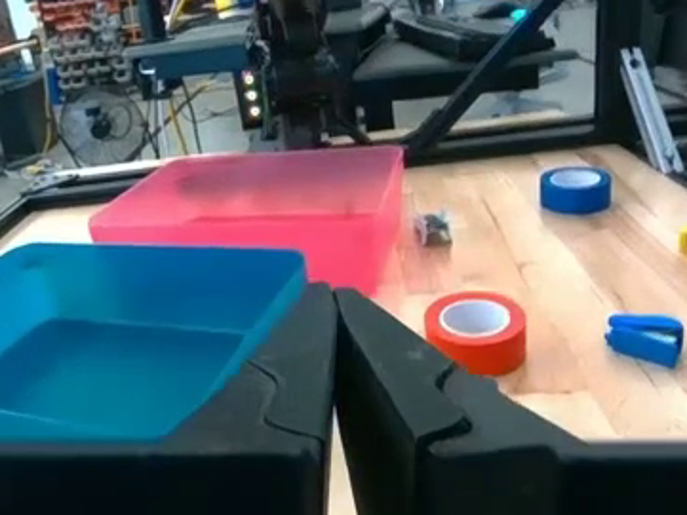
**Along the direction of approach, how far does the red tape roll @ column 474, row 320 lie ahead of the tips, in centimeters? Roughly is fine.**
Approx. 25cm.

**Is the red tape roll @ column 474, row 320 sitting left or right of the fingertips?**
Right.

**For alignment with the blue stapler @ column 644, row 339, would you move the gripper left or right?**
Right.

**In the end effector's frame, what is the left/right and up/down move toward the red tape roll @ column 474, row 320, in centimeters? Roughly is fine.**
Right 12cm and down 15cm.

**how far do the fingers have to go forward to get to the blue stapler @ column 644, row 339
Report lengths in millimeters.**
Approx. 212mm.

